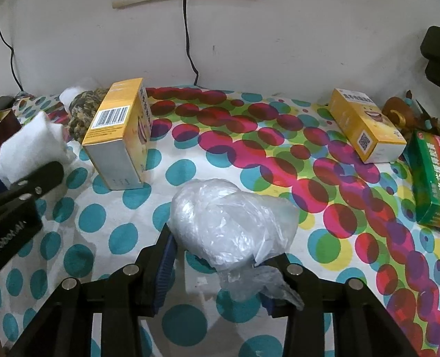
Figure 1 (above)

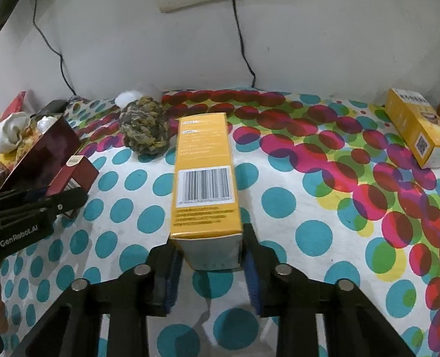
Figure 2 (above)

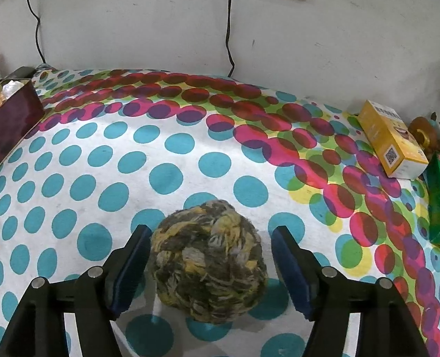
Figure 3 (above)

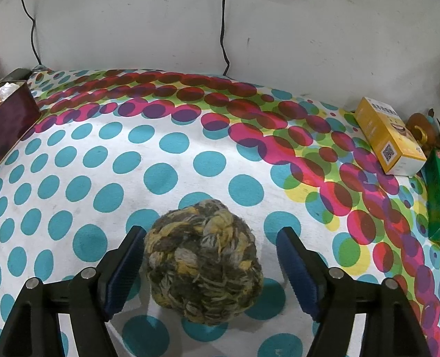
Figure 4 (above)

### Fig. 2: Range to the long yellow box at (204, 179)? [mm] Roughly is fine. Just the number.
98

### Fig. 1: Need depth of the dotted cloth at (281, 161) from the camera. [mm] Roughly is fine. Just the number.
167

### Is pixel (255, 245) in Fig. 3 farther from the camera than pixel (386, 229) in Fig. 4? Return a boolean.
false

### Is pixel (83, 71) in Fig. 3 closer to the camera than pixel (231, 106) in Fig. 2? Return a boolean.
false

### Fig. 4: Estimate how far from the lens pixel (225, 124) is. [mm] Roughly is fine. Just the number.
183

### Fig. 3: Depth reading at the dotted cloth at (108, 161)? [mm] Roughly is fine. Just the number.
155

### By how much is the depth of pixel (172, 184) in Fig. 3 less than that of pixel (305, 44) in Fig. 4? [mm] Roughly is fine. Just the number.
34

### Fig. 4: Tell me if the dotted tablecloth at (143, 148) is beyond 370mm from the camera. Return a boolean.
false

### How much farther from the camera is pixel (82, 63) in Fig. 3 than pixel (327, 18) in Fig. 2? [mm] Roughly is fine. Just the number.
128

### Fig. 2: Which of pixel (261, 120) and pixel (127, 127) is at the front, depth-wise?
pixel (127, 127)

